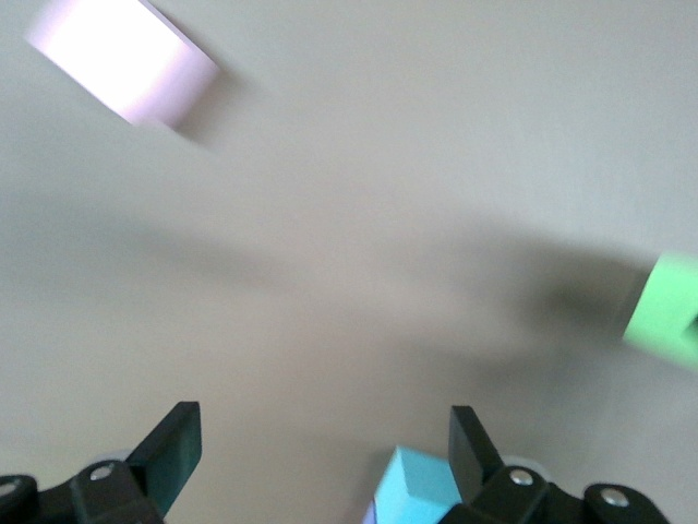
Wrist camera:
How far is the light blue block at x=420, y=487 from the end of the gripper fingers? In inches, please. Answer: 8.9 inches
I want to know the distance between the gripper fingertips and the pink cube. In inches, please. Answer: 9.3 inches
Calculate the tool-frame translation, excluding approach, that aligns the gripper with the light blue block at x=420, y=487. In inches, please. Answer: 2.6 inches right; 5.3 inches down
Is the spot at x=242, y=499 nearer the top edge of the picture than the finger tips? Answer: no
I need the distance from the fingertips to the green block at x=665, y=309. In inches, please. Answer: 10.1 inches
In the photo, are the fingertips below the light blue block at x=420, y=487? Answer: no
